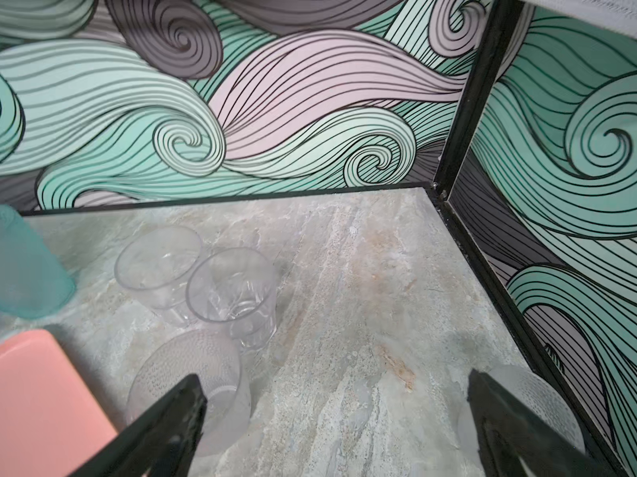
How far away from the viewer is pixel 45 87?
39.7cm

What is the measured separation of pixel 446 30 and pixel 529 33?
0.110m

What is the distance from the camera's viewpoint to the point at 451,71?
0.439 m

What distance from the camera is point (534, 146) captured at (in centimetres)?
35.5

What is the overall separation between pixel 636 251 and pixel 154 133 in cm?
65.0

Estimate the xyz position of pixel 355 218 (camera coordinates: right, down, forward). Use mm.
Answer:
(67, -33, 475)

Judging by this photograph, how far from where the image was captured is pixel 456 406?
28.1 cm

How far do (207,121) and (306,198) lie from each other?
8.06 inches

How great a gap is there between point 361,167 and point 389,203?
0.094 m

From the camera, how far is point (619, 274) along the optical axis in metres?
0.274

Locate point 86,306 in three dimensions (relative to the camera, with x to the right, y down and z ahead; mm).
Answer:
(-294, 80, 353)

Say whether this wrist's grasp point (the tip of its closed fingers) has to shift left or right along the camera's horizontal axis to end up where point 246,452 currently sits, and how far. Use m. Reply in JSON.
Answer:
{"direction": "left", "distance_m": 0.071}

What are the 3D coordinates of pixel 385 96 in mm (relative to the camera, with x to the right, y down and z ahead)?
(117, -228, 456)

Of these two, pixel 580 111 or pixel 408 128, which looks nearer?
pixel 580 111

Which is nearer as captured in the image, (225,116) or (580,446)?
(580,446)

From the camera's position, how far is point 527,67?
0.359 m

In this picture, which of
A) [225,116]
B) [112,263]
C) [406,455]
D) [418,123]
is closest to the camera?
[406,455]

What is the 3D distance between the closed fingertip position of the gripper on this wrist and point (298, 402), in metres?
0.220

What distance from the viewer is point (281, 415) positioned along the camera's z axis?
275 mm

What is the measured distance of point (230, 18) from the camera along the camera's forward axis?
36.7 centimetres

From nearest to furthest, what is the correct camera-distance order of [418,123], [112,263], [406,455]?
[406,455] → [112,263] → [418,123]

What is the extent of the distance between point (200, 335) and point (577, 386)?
44.0 cm

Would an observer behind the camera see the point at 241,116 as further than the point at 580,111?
Yes

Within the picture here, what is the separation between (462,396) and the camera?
288mm

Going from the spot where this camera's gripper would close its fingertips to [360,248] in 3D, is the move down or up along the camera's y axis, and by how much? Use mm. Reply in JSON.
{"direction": "up", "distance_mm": 35}

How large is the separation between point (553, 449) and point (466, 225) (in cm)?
50.2

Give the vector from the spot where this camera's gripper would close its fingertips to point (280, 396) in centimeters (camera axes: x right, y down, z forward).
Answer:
(-4.3, 10.6, 19.1)
